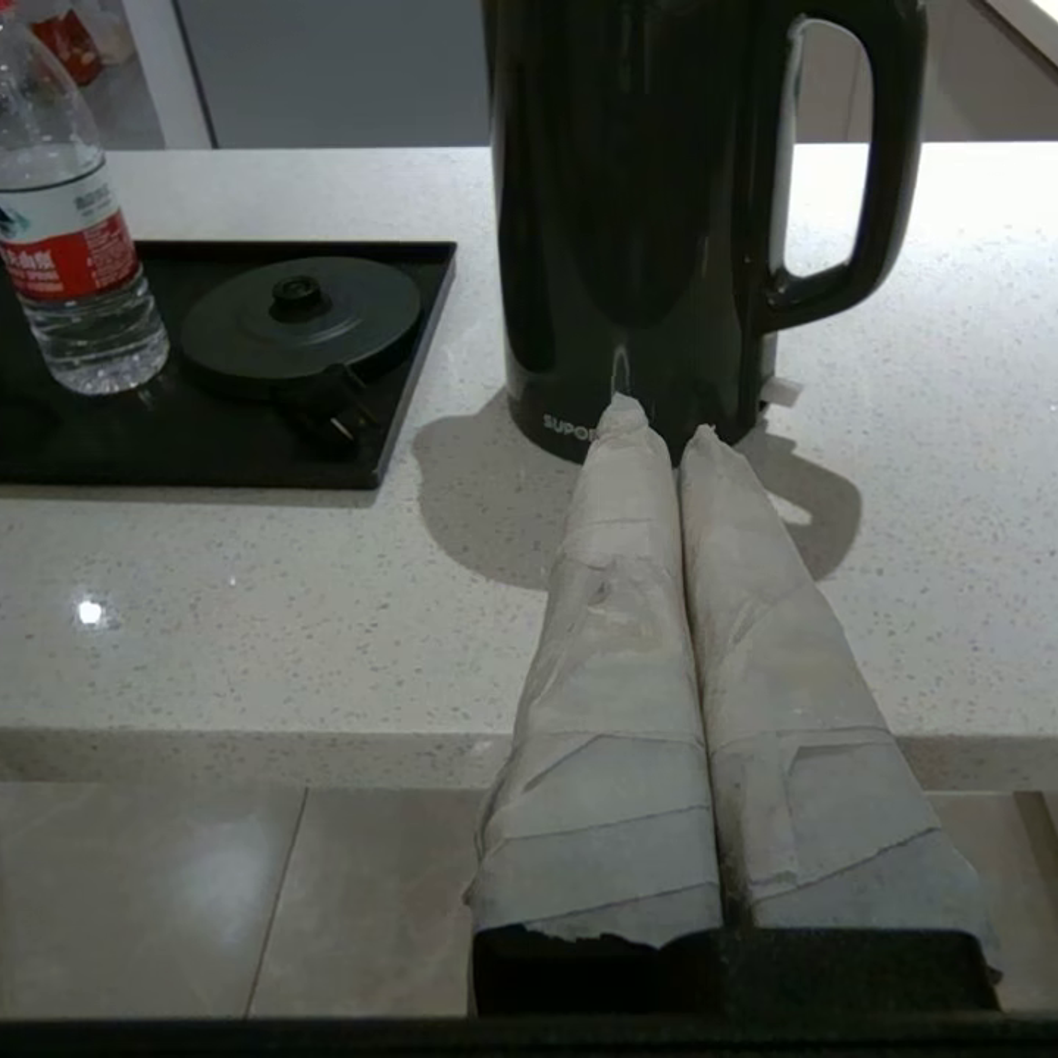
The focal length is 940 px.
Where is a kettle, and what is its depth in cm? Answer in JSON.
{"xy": [642, 85], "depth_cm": 34.8}
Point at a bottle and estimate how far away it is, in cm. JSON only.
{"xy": [22, 130], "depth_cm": 42.9}
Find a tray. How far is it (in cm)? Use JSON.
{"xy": [159, 435], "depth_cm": 49.0}
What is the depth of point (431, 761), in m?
0.359
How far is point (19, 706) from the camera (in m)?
0.366
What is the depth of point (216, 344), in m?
0.523
